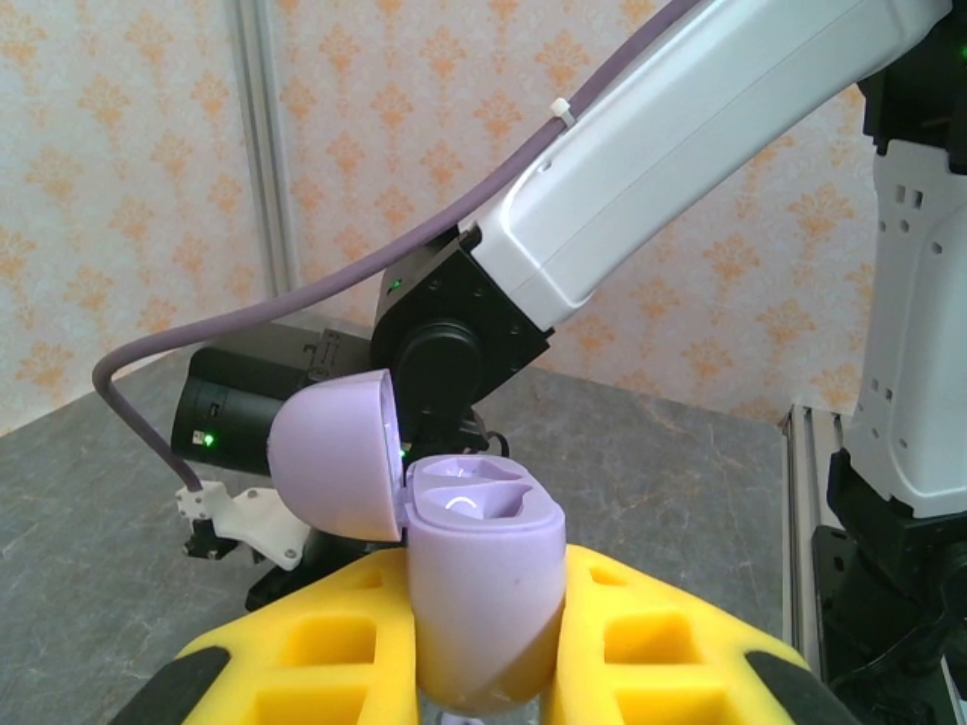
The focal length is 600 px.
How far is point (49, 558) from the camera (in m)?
0.446
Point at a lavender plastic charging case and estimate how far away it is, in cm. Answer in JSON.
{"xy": [485, 583], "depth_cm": 6.7}
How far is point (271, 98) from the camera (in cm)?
78.7
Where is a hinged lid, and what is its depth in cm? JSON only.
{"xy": [337, 456], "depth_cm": 7.1}
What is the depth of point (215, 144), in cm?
76.6
